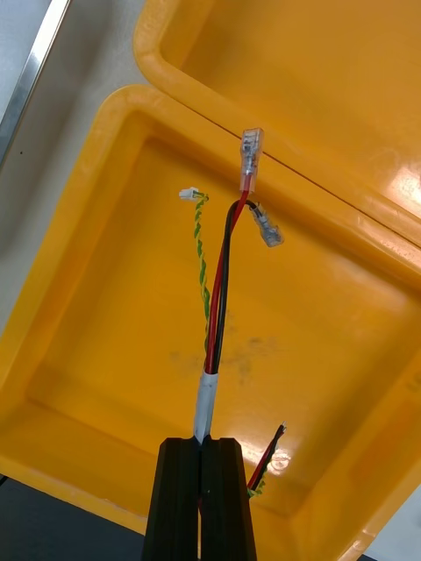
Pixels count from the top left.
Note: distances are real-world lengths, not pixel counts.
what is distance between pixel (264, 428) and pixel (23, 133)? Roughly 33.4 cm.
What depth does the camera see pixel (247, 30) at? Roughly 25.0 cm.
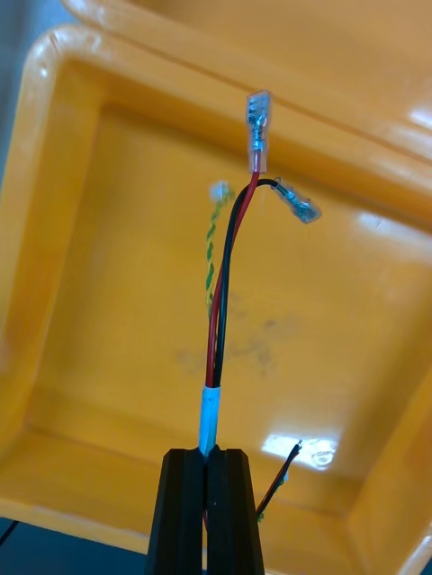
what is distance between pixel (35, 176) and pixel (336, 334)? Roughly 23.2 cm.
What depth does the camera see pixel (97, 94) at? Roughly 21.1 cm.
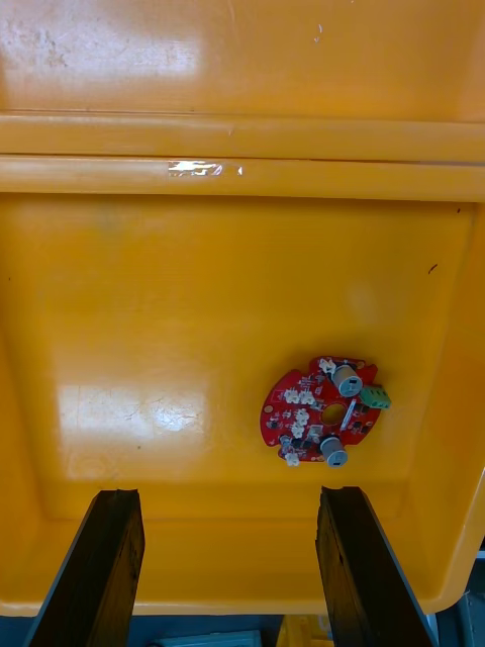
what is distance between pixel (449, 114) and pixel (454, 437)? Roughly 20.0 cm.
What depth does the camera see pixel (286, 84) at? Roughly 20.8 cm.
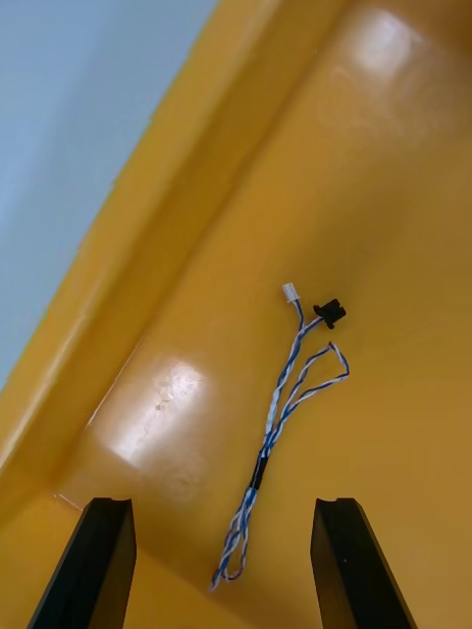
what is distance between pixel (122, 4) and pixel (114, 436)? Roughly 20.6 cm.
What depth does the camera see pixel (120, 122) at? Roughly 18.6 cm.
